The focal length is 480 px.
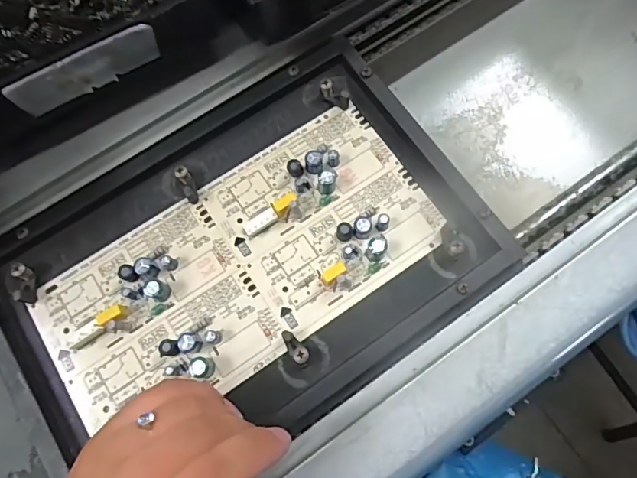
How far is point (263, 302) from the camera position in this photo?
0.263 meters

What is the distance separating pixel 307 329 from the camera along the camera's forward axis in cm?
25.9

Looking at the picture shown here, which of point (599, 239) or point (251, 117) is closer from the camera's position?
point (599, 239)

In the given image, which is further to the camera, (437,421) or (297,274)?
(297,274)

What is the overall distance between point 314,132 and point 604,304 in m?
0.182

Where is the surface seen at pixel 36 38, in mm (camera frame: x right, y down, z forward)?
(-169, -120, 286)

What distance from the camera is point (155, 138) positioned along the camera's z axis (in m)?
0.288

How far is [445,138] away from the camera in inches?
15.95

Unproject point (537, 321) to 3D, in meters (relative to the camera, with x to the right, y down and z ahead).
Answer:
(0.111, 0.042, 0.248)

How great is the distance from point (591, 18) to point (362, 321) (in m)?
0.374

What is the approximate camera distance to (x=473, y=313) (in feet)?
0.835

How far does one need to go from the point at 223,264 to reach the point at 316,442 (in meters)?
0.104

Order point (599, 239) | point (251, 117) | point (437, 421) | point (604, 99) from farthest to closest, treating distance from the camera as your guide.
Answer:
point (604, 99) > point (251, 117) > point (599, 239) > point (437, 421)

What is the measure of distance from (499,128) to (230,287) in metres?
0.273

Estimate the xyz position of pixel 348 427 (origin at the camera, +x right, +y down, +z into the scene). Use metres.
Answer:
(0.015, 0.092, 0.241)

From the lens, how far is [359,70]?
289mm

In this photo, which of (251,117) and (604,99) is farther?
(604,99)

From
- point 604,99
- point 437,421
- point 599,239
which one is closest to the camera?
point 437,421

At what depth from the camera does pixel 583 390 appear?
0.962m

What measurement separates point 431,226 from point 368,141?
0.063m

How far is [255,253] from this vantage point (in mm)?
270

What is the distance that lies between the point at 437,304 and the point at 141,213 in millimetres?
173

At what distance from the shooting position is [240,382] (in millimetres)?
252
